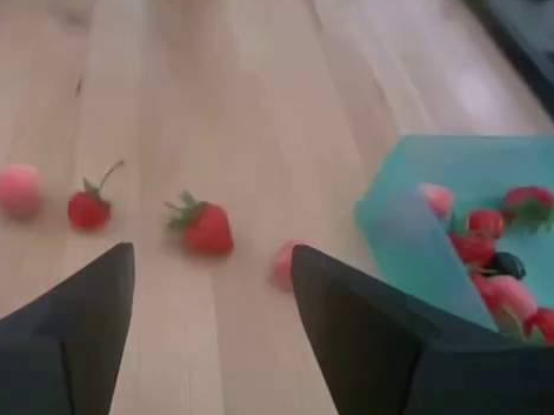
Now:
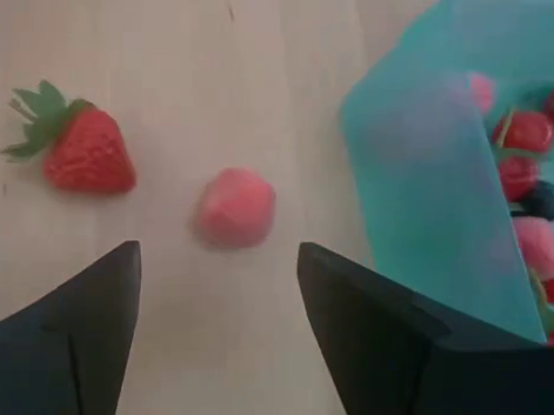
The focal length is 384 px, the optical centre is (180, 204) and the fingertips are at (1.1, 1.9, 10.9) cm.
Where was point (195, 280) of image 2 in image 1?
[270, 311]
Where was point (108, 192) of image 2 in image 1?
[221, 251]
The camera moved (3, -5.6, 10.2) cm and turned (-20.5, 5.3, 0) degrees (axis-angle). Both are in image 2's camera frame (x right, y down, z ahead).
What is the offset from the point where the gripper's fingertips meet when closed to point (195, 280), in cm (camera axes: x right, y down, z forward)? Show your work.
Match in image 1: (270, 311)
Lens distortion: small
Corrected for the turn = (270, 311) rotated by (20.5, -5.3, 0) degrees = (231, 170)
Disparity in y = 170 - 280 = -110 px
Pixels from centre = 170 - 204 = -34 px
Depth = (focal length * move down - pixels from centre * move ahead) / disparity = (384 * (-5.6) - (-34) * 10.2) / (-110) = (-2150.4 - (-346.8)) / (-110) = -1803.6 / (-110) = 16.4 cm
Right of the camera = (x - centre x) * depth / focal length = (195 - 180) * 16.4 / 384 = 0.6 cm
Down from the camera = (y - centre y) * depth / focal length = (280 - 204) * 16.4 / 384 = 3.2 cm
From the fingertips = (right, down, depth) - fingertips = (0.6, 3.2, 16.4) - (1.1, 1.9, 10.9) = (-0.5, 1.3, 5.5) cm
Between the fingers? no
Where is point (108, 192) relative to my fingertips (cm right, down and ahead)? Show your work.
Match in image 1: (221, 251)
Lens distortion: small
Corrected for the turn = (221, 251) rotated by (20.5, -5.3, 0) degrees = (185, 112)
Disparity in y = 112 - 192 = -80 px
Pixels from centre = 112 - 204 = -92 px
Depth = (focal length * move down - pixels from centre * move ahead) / disparity = (384 * (-5.6) - (-92) * 10.2) / (-80) = (-2150.4 - (-938.4)) / (-80) = -1212 / (-80) = 15.2 cm
Right of the camera = (x - centre x) * depth / focal length = (108 - 180) * 15.2 / 384 = -2.8 cm
Down from the camera = (y - centre y) * depth / focal length = (192 - 204) * 15.2 / 384 = -0.5 cm
From the fingertips = (right, down, depth) - fingertips = (-2.8, -0.5, 15.2) - (1.1, 1.9, 10.9) = (-3.9, -2.4, 4.3) cm
Between the fingers? no
